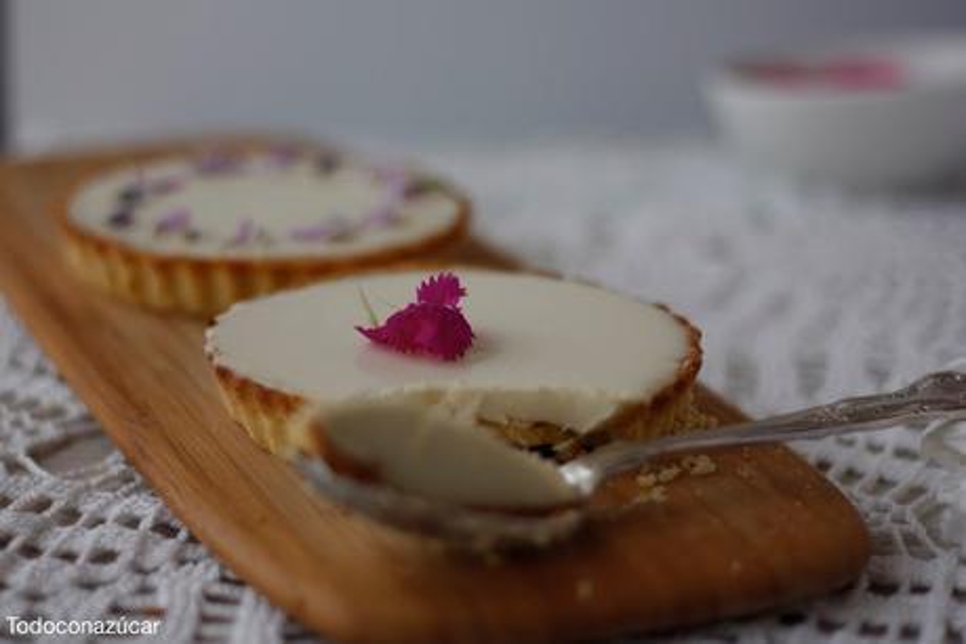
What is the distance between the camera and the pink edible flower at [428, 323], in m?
0.459
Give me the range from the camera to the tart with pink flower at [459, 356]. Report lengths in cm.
46.0
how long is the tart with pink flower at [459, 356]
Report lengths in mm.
102
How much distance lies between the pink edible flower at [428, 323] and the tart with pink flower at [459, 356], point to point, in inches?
0.4
